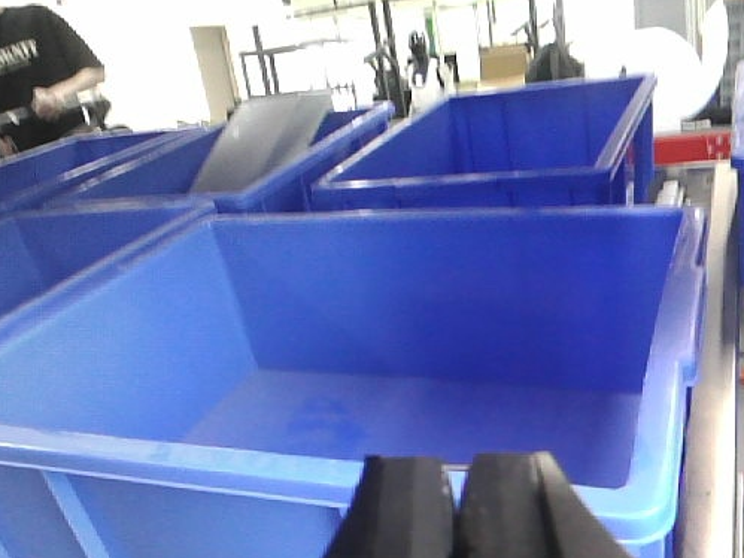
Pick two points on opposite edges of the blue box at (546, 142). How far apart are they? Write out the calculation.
True size ≈ 40.2 cm
Opposite edges: (362, 150), (651, 139)
Apparent size = √((651 - 362)² + (150 - 139)²) = 289 px
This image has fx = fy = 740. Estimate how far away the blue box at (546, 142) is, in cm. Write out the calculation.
Distance = focal length × true size / apparent size = 740 × 40.2 / 289 = 102.9 cm
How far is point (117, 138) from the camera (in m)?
1.323
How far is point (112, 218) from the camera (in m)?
0.910
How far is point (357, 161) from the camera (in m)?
0.893
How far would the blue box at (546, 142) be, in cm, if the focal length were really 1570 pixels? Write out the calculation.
Distance = focal length × true size / apparent size = 1570 × 40.2 / 289 = 218.4 cm
